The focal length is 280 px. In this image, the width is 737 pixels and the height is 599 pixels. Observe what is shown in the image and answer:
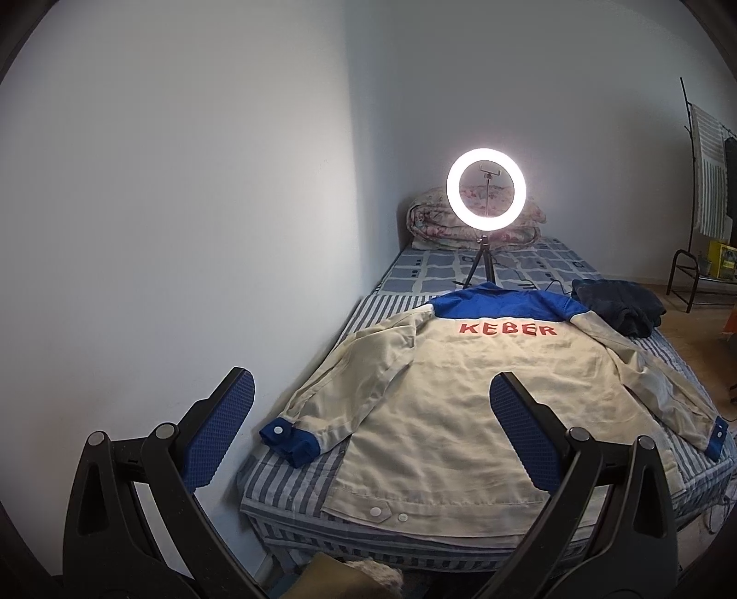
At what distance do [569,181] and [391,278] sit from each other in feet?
4.727

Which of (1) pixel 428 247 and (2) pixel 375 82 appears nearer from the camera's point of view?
(2) pixel 375 82

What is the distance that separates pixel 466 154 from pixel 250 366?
32.56 inches

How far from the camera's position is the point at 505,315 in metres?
0.751

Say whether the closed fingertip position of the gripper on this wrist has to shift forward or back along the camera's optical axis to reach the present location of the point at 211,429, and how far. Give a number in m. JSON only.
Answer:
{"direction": "back", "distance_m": 0.056}

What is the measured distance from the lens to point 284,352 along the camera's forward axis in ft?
1.750

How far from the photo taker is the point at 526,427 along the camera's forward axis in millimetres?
78

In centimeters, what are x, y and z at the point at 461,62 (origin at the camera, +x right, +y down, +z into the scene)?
(55.9, -139.0, 122.8)

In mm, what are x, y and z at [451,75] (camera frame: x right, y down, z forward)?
(496, -1303, 1278)

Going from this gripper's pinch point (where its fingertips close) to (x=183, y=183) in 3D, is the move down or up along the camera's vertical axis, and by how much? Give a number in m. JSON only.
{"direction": "up", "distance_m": 0.170}

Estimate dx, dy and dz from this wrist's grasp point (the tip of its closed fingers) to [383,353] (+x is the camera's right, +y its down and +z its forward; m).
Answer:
(0.030, 0.087, 0.434)

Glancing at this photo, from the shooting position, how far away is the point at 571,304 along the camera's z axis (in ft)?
2.151

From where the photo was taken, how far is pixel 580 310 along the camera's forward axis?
0.623 meters

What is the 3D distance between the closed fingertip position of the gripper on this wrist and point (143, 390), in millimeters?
291

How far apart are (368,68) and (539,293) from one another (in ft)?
3.419

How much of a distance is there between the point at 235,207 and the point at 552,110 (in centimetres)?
193.7

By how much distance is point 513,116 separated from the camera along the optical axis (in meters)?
1.335

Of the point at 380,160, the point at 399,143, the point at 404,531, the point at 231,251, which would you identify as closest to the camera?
the point at 404,531

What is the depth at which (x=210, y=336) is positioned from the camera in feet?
1.156

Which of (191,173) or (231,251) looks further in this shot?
(231,251)

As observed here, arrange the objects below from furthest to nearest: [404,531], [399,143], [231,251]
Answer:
[399,143] > [231,251] > [404,531]

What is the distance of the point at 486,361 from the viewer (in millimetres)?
569

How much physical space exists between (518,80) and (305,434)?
2.037m

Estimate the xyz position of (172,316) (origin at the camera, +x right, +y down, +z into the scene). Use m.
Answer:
(-0.239, 0.028, 0.287)

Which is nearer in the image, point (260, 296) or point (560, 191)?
point (260, 296)

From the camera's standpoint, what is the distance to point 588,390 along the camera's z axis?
422 mm

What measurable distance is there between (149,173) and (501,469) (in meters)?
0.591
